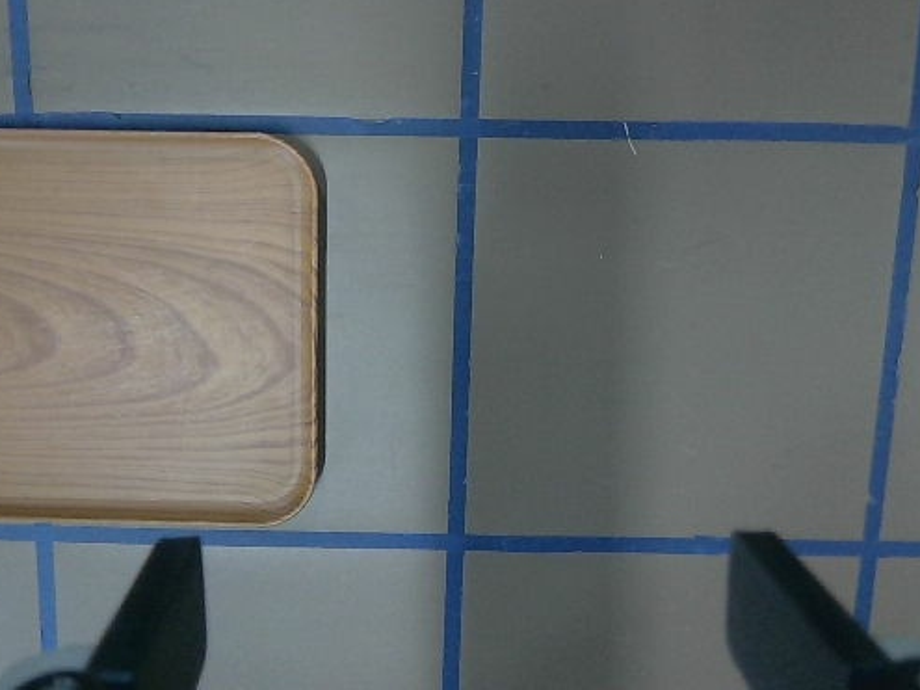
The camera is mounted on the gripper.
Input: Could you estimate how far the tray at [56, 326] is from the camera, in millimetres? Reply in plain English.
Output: Approximately 482 mm.
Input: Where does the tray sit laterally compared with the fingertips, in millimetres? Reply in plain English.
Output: 202 mm left or so.
